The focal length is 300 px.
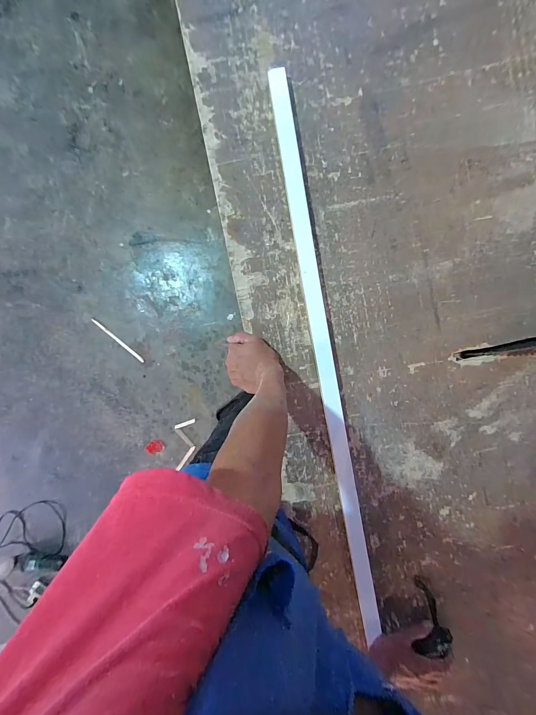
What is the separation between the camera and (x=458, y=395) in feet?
1.85

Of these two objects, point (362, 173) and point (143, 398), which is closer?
point (362, 173)

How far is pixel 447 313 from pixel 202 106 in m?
0.58

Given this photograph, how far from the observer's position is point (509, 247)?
546mm

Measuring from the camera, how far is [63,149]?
1.29 meters

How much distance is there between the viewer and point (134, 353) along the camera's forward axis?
1.34m

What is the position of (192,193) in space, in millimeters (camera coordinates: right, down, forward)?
(-330, -714, 1298)

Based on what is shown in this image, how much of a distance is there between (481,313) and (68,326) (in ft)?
5.01

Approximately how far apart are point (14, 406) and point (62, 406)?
20.3 centimetres

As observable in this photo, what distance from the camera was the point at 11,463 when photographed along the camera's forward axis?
1.39 meters

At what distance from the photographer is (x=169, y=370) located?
136.3cm

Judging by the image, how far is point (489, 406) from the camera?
0.57 m

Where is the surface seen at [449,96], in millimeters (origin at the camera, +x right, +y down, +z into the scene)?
(321, -461, 526)

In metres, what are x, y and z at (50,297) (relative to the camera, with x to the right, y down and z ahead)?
(-0.966, -0.266, 1.324)

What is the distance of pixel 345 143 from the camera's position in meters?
0.54

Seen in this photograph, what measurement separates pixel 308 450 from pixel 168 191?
1267 mm

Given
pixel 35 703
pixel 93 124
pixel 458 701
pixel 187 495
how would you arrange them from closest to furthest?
pixel 35 703
pixel 187 495
pixel 458 701
pixel 93 124

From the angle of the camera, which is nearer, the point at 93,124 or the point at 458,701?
the point at 458,701

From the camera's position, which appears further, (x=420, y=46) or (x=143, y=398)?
(x=143, y=398)

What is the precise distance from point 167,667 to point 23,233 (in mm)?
1699

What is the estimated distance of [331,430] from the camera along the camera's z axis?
0.56m

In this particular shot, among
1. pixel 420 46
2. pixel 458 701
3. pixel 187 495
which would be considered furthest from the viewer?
pixel 458 701

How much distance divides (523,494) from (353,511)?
33.8cm
